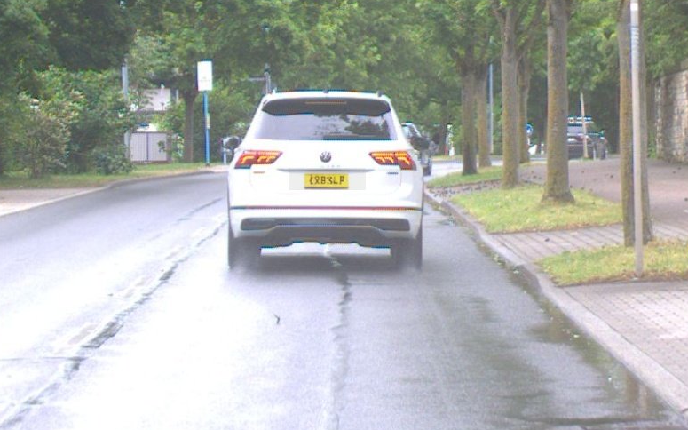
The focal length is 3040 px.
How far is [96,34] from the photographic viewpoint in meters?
65.2

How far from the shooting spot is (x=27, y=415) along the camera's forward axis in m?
14.7

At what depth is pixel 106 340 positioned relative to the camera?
1935 cm

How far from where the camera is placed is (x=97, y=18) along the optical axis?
2537 inches

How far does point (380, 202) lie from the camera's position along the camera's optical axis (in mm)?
27143

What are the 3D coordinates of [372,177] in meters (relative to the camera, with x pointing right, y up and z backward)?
(0.25, 0.34, -27.19)

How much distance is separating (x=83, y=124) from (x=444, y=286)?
44.7 meters

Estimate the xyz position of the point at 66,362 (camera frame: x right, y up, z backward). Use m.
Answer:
(-1.59, -0.84, -17.45)

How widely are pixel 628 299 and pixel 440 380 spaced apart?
6202mm

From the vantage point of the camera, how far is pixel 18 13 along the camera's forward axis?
52.4m

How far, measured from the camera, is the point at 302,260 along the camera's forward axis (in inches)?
1105

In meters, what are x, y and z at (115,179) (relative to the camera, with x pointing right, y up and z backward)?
(-4.48, 0.71, -59.81)

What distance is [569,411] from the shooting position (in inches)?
591

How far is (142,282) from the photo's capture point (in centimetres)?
2534
